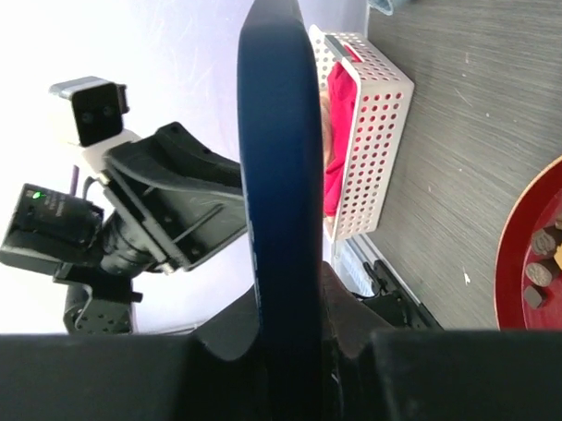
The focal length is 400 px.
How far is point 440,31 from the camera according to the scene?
0.441 metres

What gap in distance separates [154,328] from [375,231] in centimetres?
56.3

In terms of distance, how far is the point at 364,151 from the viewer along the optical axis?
0.551 metres

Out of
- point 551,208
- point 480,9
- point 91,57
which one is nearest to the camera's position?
point 551,208

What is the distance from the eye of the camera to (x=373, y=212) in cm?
64.4

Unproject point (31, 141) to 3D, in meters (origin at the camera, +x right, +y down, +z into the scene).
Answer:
(-0.388, -0.108, 0.648)

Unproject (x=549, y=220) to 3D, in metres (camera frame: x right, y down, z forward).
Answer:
(0.229, 0.008, 0.324)

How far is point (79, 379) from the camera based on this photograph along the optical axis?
33 millimetres

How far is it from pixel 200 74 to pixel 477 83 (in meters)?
0.435

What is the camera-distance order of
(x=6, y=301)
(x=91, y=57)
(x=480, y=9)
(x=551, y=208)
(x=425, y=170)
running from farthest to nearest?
(x=6, y=301) → (x=91, y=57) → (x=425, y=170) → (x=480, y=9) → (x=551, y=208)

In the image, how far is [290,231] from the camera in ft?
0.220

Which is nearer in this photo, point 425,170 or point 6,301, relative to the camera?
point 425,170

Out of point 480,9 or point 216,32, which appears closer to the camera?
point 480,9

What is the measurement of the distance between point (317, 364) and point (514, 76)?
14.63 inches

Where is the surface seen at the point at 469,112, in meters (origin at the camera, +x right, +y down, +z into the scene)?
(0.200, -0.105, 0.413)

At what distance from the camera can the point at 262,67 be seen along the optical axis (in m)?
0.061

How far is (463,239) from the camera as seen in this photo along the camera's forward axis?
0.454 metres

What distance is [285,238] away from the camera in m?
0.068

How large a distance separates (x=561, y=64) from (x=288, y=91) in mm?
341

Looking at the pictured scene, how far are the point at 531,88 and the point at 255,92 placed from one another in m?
0.361

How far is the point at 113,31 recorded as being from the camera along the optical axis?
1.975ft

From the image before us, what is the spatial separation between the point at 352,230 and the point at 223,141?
11.02 inches

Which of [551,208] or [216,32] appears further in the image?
[216,32]
